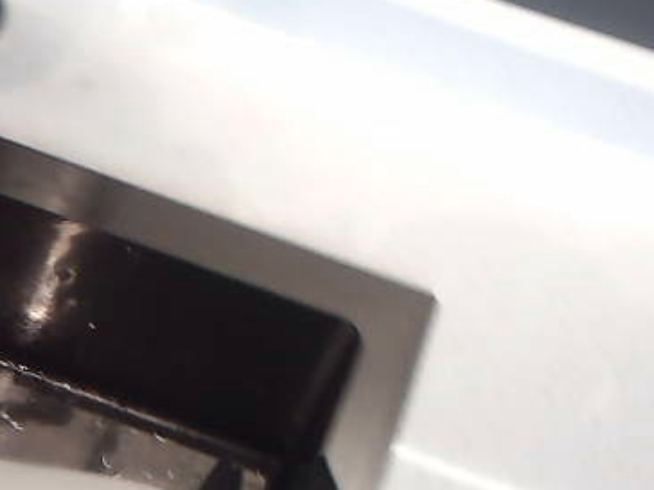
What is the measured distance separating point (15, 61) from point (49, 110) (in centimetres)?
3.2

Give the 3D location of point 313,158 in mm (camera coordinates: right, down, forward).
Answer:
(-6, -38, 361)

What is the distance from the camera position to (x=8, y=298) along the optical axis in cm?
31.4

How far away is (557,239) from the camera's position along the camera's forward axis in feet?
1.165

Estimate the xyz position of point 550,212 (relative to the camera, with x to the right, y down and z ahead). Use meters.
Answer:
(0.100, -0.014, 0.361)

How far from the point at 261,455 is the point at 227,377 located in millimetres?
30

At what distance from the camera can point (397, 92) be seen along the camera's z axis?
0.384m

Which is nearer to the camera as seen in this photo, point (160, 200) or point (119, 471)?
point (119, 471)

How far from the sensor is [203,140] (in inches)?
14.15

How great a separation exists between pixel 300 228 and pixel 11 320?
11.6 centimetres

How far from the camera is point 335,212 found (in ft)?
1.146

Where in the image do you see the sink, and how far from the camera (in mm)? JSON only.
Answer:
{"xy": [126, 341], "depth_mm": 311}

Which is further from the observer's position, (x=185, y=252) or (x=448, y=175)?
(x=448, y=175)

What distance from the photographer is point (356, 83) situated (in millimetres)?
384

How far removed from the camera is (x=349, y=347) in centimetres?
32.0

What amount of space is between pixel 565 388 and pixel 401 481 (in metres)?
0.076

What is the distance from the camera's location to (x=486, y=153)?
0.373 metres

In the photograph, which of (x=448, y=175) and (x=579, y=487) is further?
(x=448, y=175)
